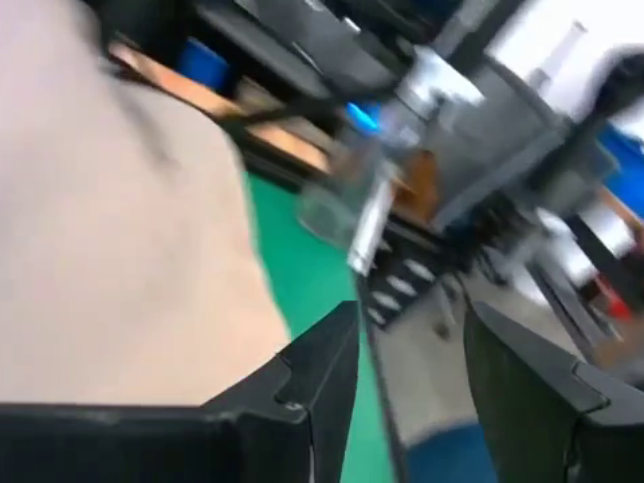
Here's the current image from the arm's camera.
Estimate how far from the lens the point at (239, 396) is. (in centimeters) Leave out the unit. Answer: 6
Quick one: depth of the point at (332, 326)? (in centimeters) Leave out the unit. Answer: 9
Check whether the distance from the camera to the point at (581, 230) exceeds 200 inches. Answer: no
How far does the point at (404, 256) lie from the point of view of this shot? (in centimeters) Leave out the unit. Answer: 70
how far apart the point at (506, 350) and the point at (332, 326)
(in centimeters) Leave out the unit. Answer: 3
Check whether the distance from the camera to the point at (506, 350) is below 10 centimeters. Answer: yes
